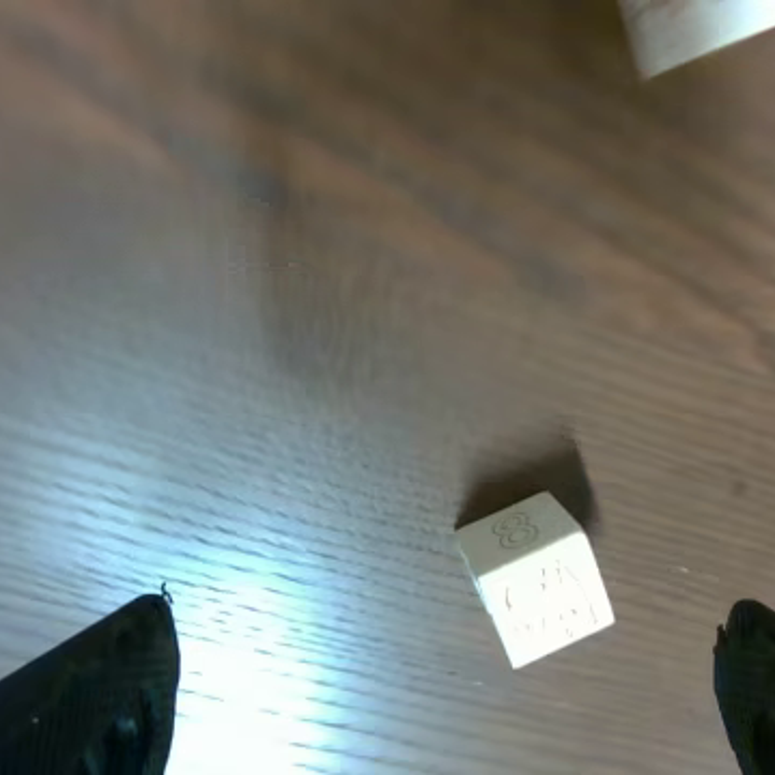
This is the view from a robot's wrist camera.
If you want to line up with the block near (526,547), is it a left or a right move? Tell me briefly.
Right for the block near (526,547).
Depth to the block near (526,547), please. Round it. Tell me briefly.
It's about 0.18 m away.
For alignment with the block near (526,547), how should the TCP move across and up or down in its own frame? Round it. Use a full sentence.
It's 0.02 m right and 0.04 m down in the gripper's frame.
